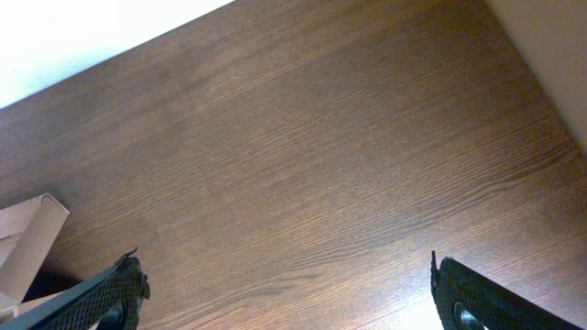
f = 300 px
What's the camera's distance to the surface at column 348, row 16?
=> 43.9 cm
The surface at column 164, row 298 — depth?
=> 39.3 cm
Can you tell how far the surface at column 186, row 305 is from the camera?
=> 38.9 cm
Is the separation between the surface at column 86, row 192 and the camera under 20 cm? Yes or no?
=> no
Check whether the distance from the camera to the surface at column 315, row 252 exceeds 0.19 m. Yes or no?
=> yes
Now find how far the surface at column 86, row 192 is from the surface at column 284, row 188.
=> 29.0 cm
